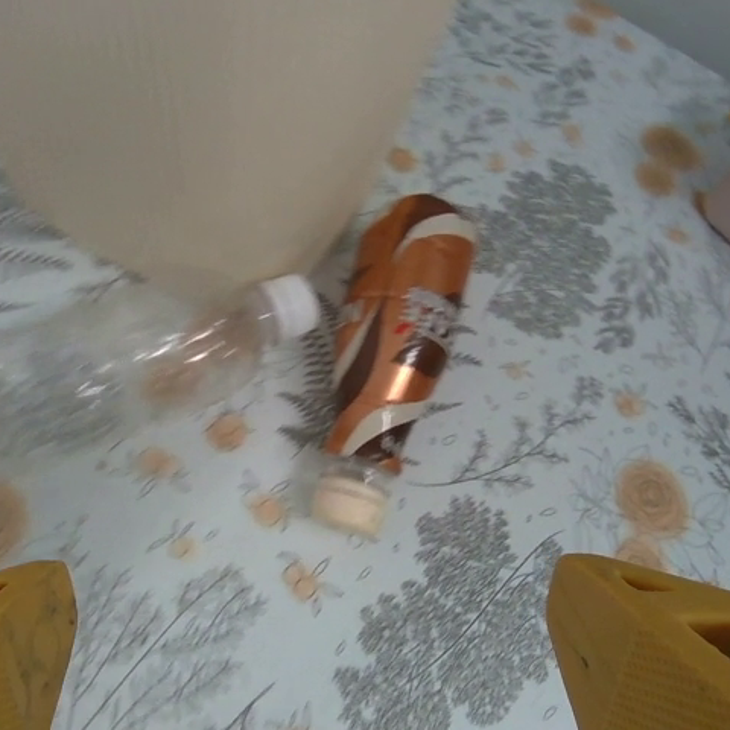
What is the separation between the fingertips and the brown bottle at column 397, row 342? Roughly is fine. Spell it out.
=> Eighteen centimetres.
